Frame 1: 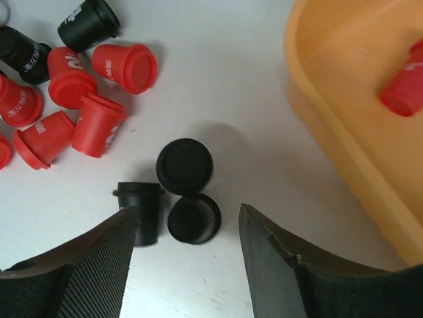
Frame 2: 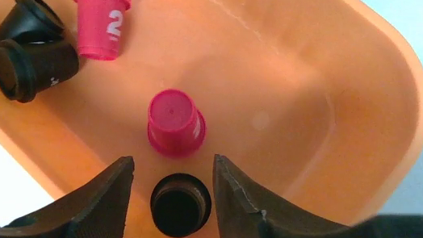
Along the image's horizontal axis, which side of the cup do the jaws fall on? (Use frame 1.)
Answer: right
